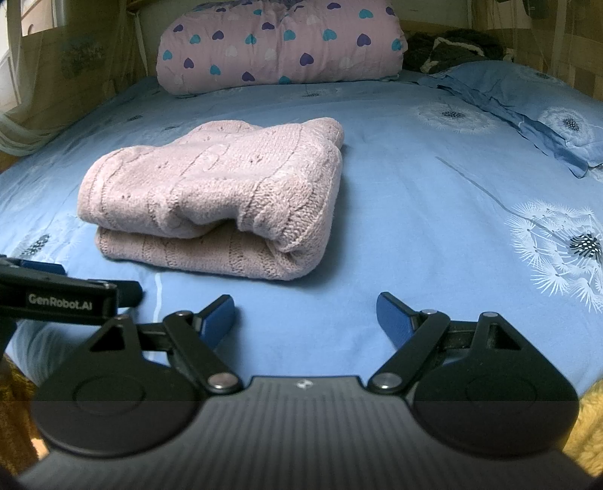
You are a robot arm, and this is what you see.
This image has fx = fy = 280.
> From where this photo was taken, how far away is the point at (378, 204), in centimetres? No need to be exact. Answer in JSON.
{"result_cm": 24}
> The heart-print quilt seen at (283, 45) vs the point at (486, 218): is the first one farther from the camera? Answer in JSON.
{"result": true}
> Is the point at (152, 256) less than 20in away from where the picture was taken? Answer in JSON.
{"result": true}
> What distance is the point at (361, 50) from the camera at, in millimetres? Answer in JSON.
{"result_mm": 693}
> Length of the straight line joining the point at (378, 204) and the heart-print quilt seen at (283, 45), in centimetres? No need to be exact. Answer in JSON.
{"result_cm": 73}
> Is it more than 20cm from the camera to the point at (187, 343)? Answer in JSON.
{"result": false}
